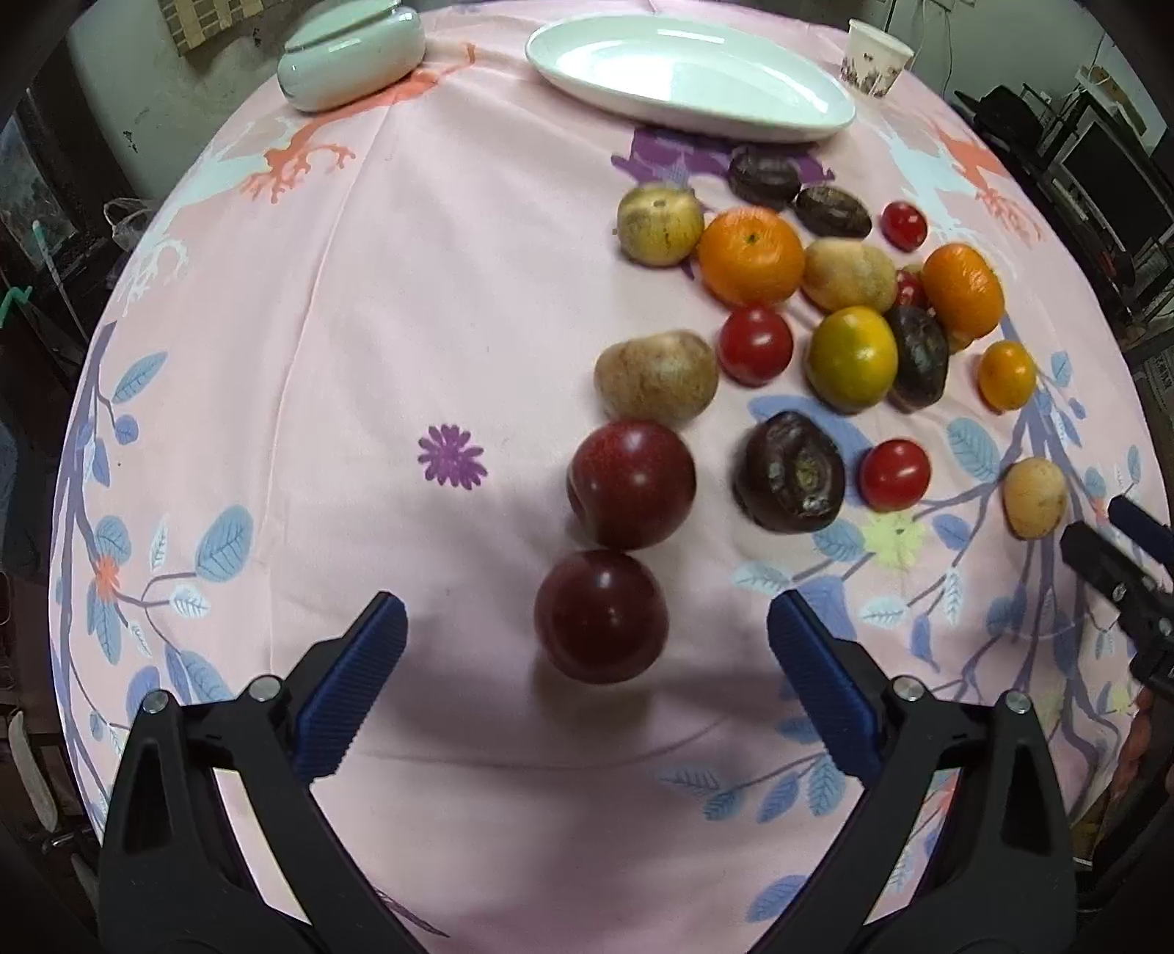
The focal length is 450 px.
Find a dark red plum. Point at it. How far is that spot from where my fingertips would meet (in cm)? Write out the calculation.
Where the fingertips would meet: at (586, 584), depth ≈ 13.1 cm
Dark red plum: at (602, 615), depth ≈ 11.2 cm
Forward = object depth − fingertip depth = 11.2 − 13.1 = -1.9 cm
Right of the fingertips ≈ 0.4 cm
Down from the fingertips ≈ 0.3 cm
Total distance = √(forward² + right² + down²) = √((-1.9)² + 0.4² + 0.3²) = 2.0 cm
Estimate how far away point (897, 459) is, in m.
0.140
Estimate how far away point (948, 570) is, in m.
0.145
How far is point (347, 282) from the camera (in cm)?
18.1
